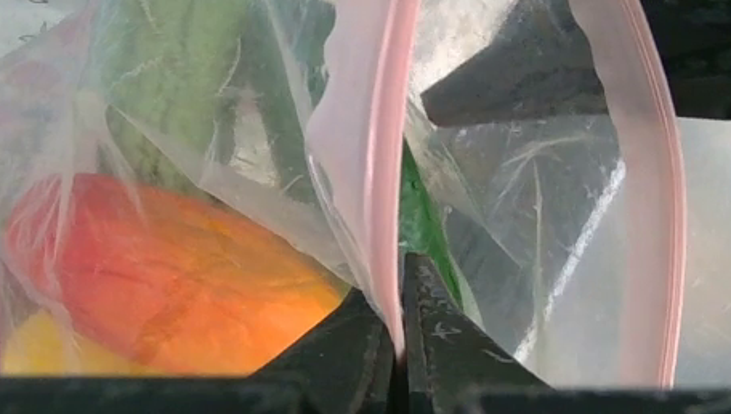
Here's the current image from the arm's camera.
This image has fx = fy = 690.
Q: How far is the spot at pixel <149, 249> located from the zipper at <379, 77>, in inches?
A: About 4.8 in.
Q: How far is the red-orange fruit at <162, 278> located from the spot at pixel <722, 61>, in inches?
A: About 6.0 in.
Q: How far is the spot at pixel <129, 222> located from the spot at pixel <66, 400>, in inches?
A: About 6.9 in.
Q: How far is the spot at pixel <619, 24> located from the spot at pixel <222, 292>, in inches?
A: About 4.9 in.
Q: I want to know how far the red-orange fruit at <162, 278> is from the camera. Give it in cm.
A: It's about 19.7 cm away.
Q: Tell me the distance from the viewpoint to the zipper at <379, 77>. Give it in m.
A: Approximately 0.100 m.
